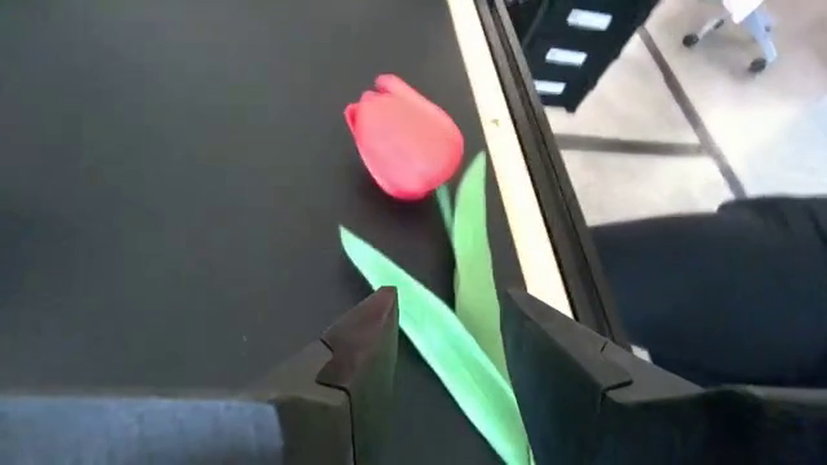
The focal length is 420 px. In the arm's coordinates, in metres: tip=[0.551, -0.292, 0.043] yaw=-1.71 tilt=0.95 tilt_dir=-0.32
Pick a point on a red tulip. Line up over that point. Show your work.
Red tulip: at (403, 137)
Going straight down, the gripper lands at: (423, 349)
Gap right in the image ≈ -0.013 m
Gap up in the image ≈ 0.068 m
Image right, in the arm's axes = (cos(yaw), sin(yaw)) = (cos(-1.71), sin(-1.71)) = (-0.139, -0.990)
Image up, in the arm's axes = (-sin(yaw), cos(yaw)) = (0.990, -0.139)
Move = gap right × image right + gap up × image up = -0.013 × (-0.139, -0.990) + 0.068 × (0.990, -0.139) = (0.069, 0.003) m
Goal = tip + move = (0.551, -0.292) + (0.069, 0.003) = (0.620, -0.289) m
Length of the move = √(0.069² + 0.003²) = 0.069 m
Already lined up (within 0.02 m)? 0.069 ≥ 0.02, so no
